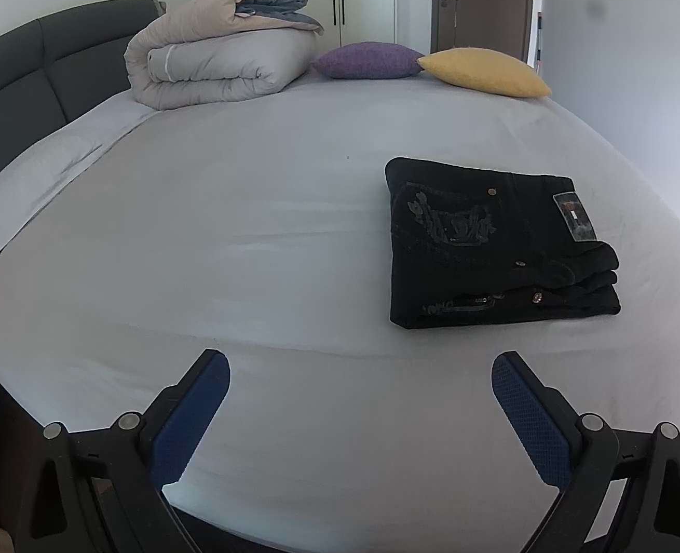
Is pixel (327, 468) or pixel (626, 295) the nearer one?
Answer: pixel (327, 468)
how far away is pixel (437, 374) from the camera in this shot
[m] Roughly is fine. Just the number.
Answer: 0.23
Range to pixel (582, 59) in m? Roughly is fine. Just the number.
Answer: 1.38
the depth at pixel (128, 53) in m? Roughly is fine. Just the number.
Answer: 0.99
